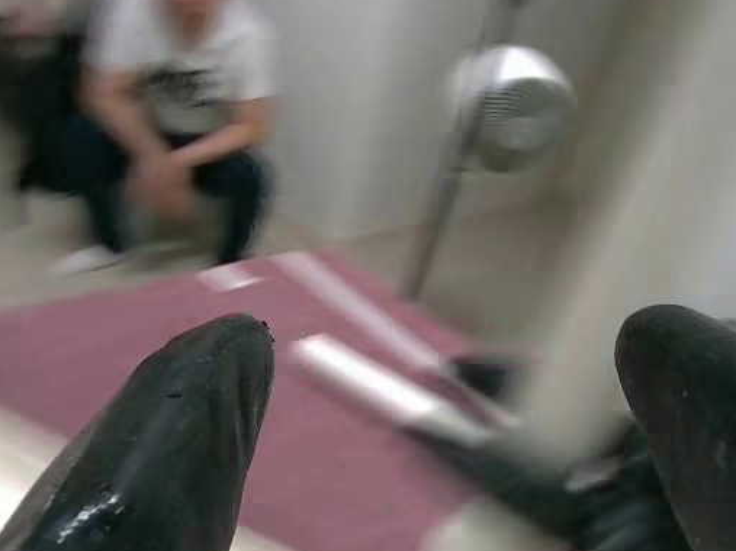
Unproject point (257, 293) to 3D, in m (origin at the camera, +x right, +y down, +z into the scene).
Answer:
(-0.117, 0.021, 0.637)

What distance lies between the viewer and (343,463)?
0.452 m

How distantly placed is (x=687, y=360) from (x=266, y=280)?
1.986 ft

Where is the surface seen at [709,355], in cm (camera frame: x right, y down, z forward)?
(4.6, 1.1, 7.7)

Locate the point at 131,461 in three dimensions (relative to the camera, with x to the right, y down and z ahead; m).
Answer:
(-0.024, 0.019, 0.059)

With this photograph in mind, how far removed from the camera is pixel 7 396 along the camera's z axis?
43.3 cm

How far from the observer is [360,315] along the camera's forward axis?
2.118ft

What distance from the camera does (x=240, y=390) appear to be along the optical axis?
84 mm

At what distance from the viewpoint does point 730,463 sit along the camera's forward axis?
2.56 inches

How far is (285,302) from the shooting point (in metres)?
0.635

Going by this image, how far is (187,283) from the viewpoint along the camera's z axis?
2.052 ft

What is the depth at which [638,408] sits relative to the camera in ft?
0.301

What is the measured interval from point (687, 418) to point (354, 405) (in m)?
0.454

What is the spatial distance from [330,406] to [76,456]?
455 millimetres

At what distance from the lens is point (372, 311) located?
65.9 centimetres
